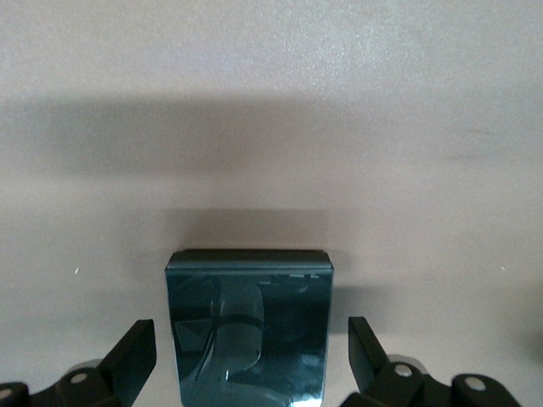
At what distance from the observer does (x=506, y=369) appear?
0.174 meters

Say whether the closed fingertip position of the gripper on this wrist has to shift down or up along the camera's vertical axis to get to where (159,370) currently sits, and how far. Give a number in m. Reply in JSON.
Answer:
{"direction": "down", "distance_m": 0.026}

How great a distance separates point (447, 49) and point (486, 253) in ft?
0.303

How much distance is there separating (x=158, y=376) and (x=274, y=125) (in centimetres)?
14.2

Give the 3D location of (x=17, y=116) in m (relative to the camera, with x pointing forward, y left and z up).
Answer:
(0.128, 0.101, 0.035)

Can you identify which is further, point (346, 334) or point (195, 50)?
point (346, 334)

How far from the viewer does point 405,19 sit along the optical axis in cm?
11.9

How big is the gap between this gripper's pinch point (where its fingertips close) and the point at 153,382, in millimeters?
63

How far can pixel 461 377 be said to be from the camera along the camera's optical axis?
9.9cm

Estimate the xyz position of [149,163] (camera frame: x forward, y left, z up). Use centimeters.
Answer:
(13.5, 5.1, 1.7)

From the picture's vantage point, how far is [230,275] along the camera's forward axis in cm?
13.1

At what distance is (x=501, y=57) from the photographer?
0.124 meters

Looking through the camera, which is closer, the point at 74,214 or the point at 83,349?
the point at 74,214

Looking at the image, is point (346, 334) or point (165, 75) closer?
point (165, 75)

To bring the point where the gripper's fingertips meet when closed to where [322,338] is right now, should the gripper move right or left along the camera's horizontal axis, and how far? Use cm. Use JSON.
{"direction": "right", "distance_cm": 3.2}

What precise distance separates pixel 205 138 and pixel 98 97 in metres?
0.043

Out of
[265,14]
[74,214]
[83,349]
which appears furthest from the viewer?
[83,349]

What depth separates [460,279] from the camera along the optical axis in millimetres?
155

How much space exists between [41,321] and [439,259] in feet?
0.633

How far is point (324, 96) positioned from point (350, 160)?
0.028 m

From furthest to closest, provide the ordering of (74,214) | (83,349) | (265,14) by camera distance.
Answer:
(83,349), (74,214), (265,14)

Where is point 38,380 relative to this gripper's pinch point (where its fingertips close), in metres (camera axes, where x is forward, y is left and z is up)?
(0.006, 0.112, -0.032)

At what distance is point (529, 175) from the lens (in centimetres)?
13.9

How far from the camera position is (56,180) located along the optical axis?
0.446 feet

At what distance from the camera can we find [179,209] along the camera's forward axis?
5.57 inches

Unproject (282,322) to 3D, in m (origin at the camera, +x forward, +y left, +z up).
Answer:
(0.137, -0.004, -0.049)
